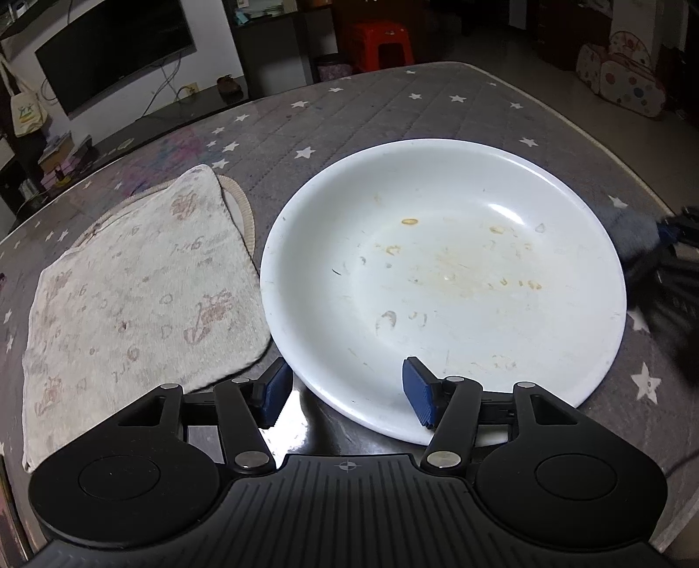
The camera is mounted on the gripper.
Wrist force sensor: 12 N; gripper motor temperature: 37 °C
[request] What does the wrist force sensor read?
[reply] The wrist force sensor reads 12 N.
[request] Quick one: point (305, 195) nearer the lens than point (529, 55)? True or false?
[reply] True.
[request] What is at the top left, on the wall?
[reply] A black flat-screen TV
[request] Estimate the distance between the camera and point (359, 276). (in cm)
[reply] It's 21.9cm away.
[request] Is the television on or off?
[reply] Off
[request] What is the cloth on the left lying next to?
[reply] A big white bowl
[request] Looking at this photo, is the white bowl at pixel (441, 280) or the pale printed towel at pixel (140, 297) farther from where the picture was taken?
[reply] That's the pale printed towel.
